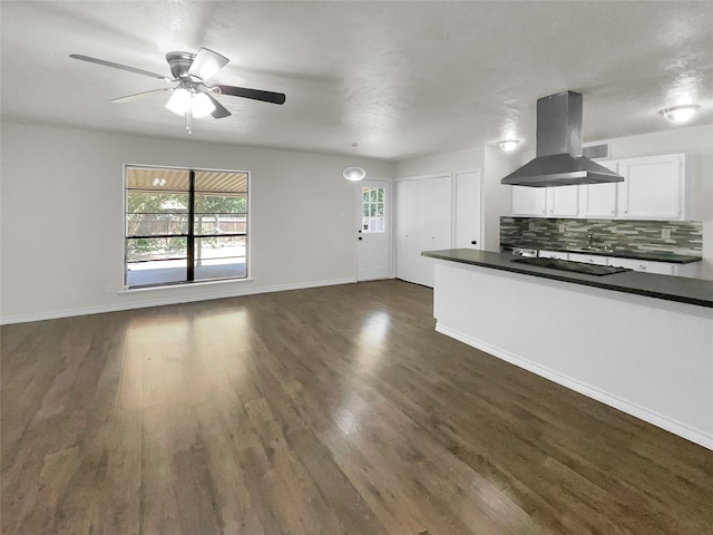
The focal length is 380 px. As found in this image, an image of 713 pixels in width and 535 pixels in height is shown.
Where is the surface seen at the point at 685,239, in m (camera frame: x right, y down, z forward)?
(4.08, -0.35, 4.75)

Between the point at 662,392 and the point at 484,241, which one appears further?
the point at 484,241

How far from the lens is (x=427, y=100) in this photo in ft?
12.0

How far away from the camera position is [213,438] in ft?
7.77

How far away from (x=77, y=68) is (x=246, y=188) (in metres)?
3.53

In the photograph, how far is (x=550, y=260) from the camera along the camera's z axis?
3645 millimetres

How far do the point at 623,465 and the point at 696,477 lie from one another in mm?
334

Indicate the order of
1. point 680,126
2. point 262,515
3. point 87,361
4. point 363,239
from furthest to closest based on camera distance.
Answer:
point 363,239
point 680,126
point 87,361
point 262,515

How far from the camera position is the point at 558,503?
6.01ft

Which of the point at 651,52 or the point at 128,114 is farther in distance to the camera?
the point at 128,114

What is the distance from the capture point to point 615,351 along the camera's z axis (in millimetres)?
2762

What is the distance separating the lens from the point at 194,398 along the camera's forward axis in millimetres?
2877

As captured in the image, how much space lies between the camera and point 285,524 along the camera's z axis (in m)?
1.71

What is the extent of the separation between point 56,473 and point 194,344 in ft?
6.72

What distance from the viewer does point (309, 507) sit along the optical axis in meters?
1.81

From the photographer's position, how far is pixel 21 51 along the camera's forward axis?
103 inches

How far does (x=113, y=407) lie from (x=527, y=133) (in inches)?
211

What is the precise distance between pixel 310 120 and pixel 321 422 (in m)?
3.33

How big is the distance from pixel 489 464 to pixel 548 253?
4312 mm

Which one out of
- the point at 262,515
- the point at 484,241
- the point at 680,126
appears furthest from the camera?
the point at 484,241

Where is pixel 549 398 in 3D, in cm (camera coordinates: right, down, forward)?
(147, 100, 292)

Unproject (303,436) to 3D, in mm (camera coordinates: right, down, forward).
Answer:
(-331, 1056, 2400)

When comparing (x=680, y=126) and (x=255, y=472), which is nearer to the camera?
(x=255, y=472)
